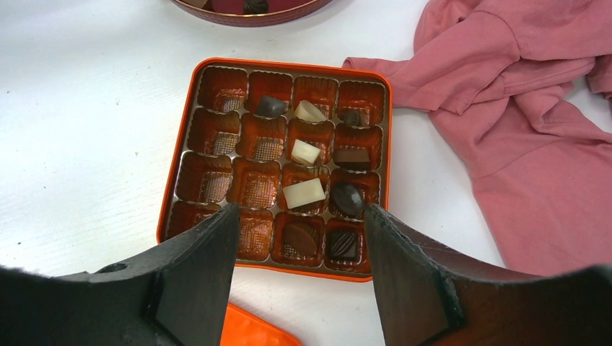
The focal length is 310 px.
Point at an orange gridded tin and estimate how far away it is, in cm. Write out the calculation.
Position in the image: (234, 167)
Endpoints: (176, 150), (388, 180)
Apparent size = sqrt((388 - 176)**2 + (180 - 150)**2) = 214 px
Actual size ~ 18.2 cm
Distance from the camera = focal length * actual size / apparent size = 310 * 18.2 / 214 = 26.4 cm
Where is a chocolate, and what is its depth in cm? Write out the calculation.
Position in the image: (347, 198)
Endpoints: (338, 208), (357, 188)
Apparent size = sqrt((357 - 338)**2 + (208 - 188)**2) = 28 px
Actual size ~ 2.5 cm
Distance from the camera = focal length * actual size / apparent size = 310 * 2.5 / 28 = 27.7 cm
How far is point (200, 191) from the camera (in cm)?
29.0
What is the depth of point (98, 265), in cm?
29.4
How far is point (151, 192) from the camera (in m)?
0.31
